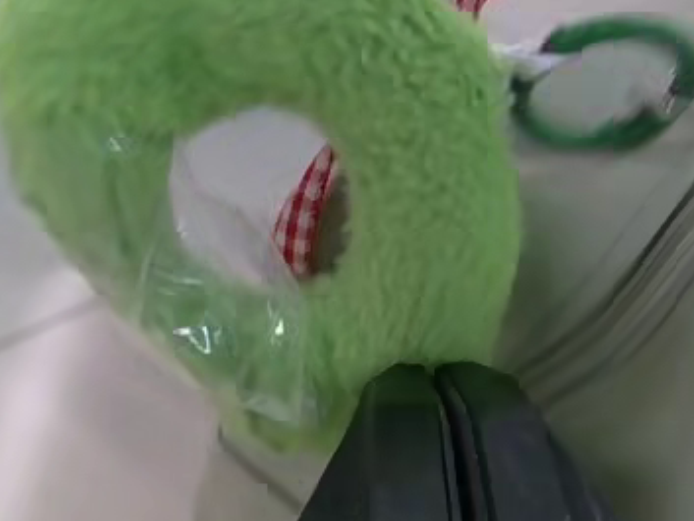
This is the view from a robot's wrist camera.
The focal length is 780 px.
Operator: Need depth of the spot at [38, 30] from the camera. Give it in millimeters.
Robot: 79
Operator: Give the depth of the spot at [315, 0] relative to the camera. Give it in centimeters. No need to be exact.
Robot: 8
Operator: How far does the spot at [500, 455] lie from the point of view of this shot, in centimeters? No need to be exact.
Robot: 7
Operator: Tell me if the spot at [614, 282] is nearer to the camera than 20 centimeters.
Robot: Yes.
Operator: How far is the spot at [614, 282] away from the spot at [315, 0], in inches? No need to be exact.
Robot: 2
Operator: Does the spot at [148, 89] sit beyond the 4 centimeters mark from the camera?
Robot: Yes.
